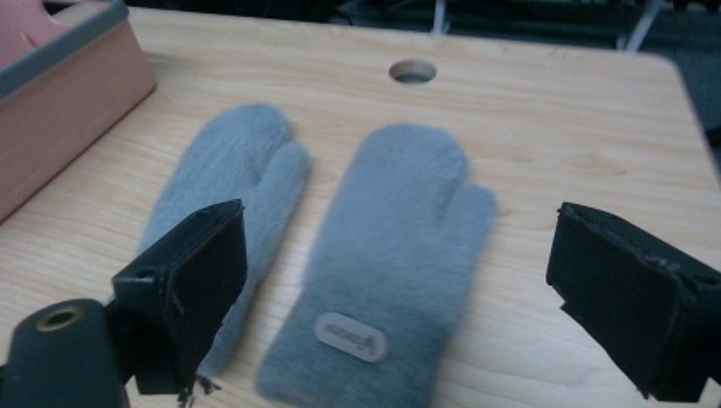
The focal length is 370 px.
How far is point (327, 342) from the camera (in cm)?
18.0
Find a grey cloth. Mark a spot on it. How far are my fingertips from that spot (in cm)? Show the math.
Where the fingertips would meet: pixel (388, 232), depth ≈ 11.2 cm
Grey cloth: pixel (408, 218), depth ≈ 22.9 cm
Forward = object depth − fingertip depth = 22.9 − 11.2 = 11.7 cm
Right of the fingertips ≈ 2.2 cm
Down from the fingertips ≈ 0.0 cm
Straight-line distance = √(forward² + right² + down²) = √(11.7² + 2.2² + 0.0²) = 11.9 cm
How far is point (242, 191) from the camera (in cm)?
25.9
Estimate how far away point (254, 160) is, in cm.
28.1
